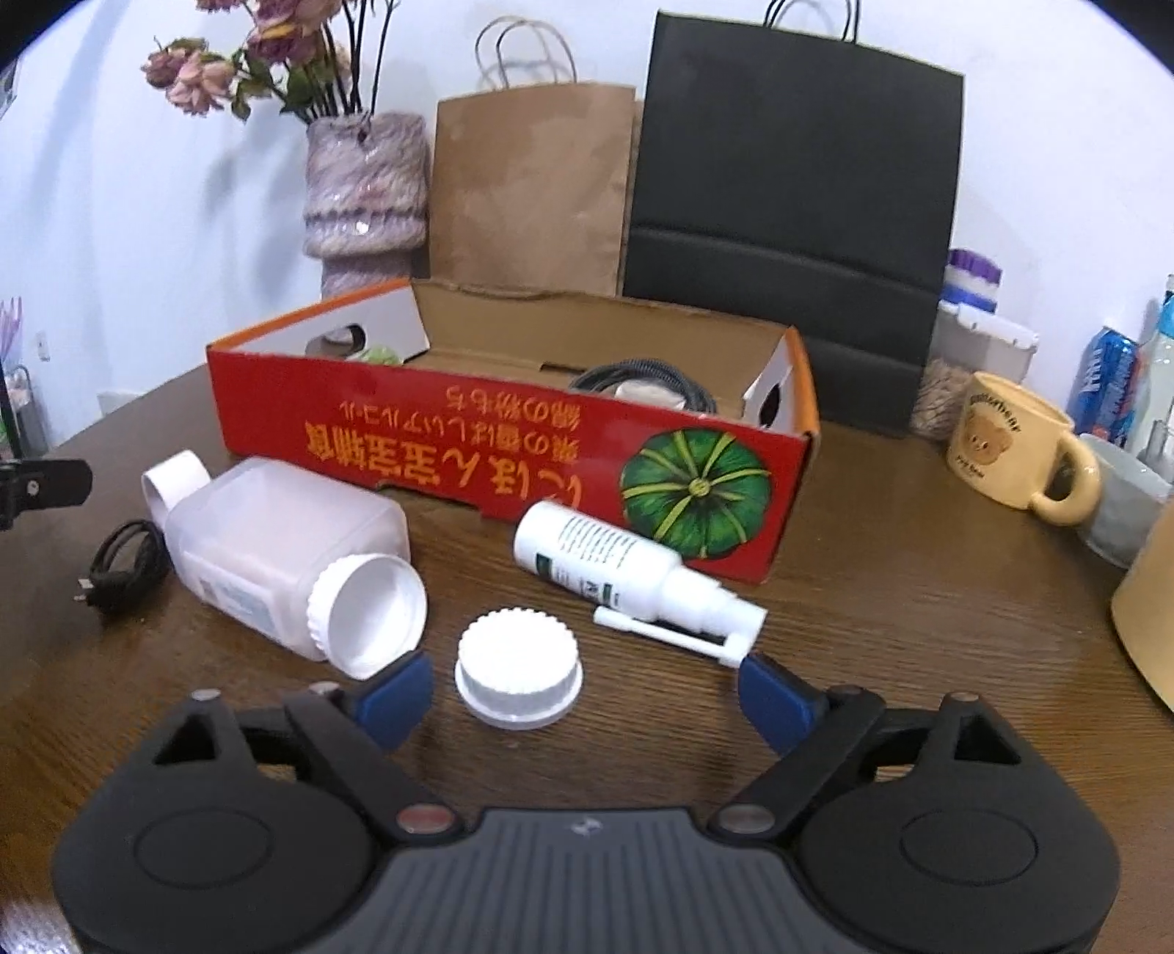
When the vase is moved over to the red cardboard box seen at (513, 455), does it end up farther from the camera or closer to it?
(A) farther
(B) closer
B
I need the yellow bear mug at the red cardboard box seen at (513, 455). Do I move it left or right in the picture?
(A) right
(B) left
B
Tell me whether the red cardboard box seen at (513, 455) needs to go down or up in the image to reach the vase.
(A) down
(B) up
B
